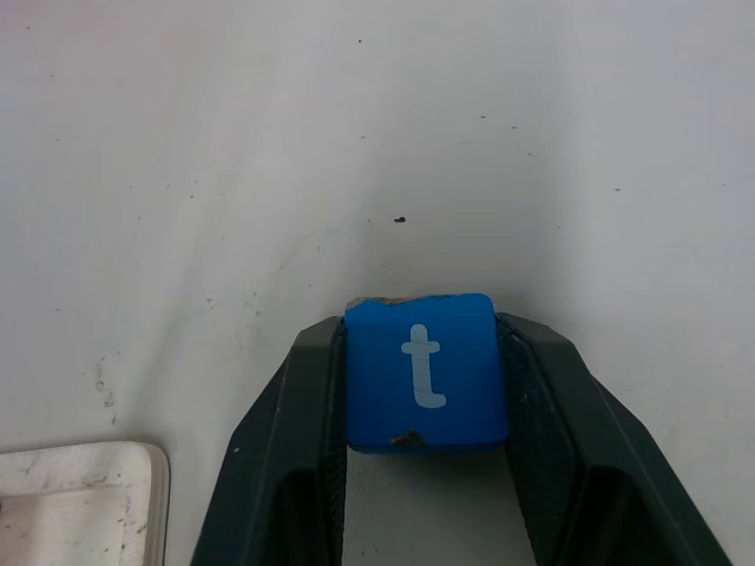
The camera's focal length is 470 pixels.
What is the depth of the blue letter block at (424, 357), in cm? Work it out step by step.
Physical span ≈ 2.8 cm
Endpoints: (422, 298), (428, 450)
Span in pixels = √((428 - 422)² + (450 - 298)²) = 152 px
Distance = focal length · physical span / span in pixels = 470 · 2.8 / 152 = 8.7 cm
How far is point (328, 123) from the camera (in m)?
0.13
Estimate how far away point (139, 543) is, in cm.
8.8
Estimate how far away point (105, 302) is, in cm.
11.6
